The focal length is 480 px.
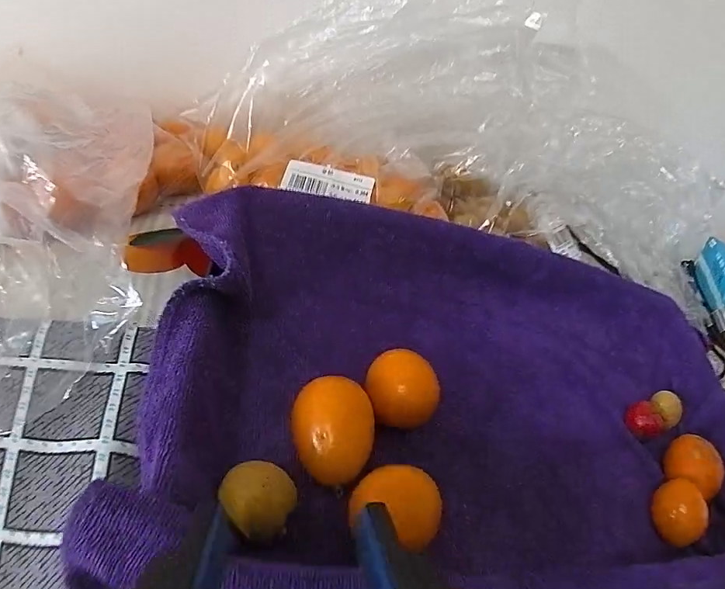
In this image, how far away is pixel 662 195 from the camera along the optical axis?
35.9 centimetres

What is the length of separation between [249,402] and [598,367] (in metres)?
0.215

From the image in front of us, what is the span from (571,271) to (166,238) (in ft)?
0.841

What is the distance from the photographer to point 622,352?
0.972 feet

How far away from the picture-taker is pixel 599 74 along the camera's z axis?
14.40 inches

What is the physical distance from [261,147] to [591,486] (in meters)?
0.275

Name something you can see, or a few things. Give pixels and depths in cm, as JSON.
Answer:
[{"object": "purple towel", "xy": [454, 320], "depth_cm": 26.7}, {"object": "small red fruit", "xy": [643, 420], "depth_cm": 23.4}, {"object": "yellow-green fruit", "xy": [256, 497], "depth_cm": 13.6}]

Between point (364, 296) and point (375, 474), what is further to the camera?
point (364, 296)

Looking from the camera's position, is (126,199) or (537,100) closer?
(126,199)

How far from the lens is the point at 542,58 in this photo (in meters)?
0.342

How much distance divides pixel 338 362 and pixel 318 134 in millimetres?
172

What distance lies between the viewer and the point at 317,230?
0.854 ft

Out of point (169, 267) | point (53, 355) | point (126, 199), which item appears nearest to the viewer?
point (53, 355)

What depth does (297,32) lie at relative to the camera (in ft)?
0.935

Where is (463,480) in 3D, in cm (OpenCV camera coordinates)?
(4.5, 7.6, 18.8)

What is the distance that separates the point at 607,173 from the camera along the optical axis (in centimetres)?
35.8

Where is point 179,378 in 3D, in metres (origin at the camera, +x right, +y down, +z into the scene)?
(-0.062, 0.028, 0.153)

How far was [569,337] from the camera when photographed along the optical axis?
288 mm
